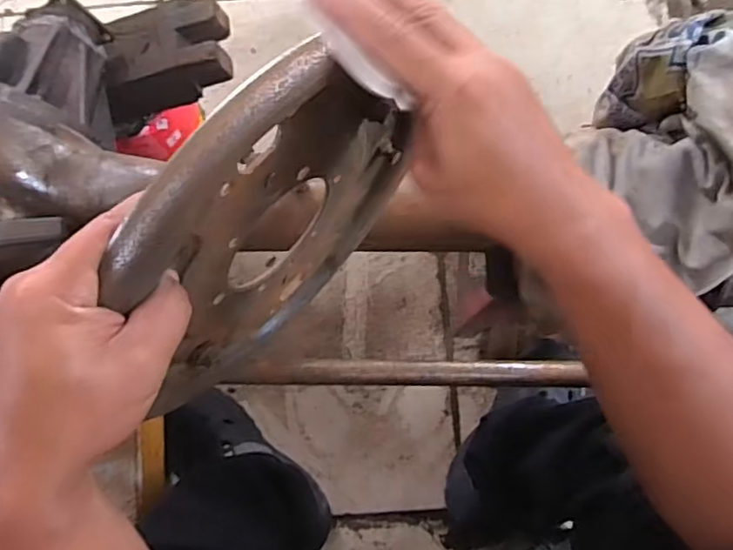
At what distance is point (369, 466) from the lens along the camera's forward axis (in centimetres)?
79.6

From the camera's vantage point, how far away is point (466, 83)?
0.263m

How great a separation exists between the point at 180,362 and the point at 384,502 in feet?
1.530

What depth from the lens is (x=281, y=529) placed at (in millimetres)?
616

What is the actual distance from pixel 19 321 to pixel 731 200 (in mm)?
461

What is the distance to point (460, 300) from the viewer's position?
84.2 cm

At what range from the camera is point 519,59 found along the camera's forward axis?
919 millimetres

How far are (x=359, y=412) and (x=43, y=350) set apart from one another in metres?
0.607

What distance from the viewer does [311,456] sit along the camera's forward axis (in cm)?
80.0

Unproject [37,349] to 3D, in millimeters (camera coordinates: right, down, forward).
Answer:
(-133, 30, 242)

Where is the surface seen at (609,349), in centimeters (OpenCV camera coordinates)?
(12.0, 3.7, 29.5)

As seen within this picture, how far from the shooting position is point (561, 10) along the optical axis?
36.56 inches

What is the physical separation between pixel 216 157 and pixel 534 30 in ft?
2.689

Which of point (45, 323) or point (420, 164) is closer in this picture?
point (45, 323)

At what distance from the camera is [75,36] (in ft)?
2.114

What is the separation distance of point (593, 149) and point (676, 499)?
0.303 meters

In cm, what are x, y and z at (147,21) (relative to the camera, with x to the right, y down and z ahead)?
(-26.4, -30.6, 72.0)

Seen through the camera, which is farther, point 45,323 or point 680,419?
point 680,419

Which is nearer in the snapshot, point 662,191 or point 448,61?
point 448,61

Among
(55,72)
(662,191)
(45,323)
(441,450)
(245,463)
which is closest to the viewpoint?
(45,323)

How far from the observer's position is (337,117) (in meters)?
0.340

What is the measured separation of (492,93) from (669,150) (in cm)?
28.4

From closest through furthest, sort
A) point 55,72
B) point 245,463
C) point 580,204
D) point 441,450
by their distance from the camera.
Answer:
point 580,204
point 55,72
point 245,463
point 441,450
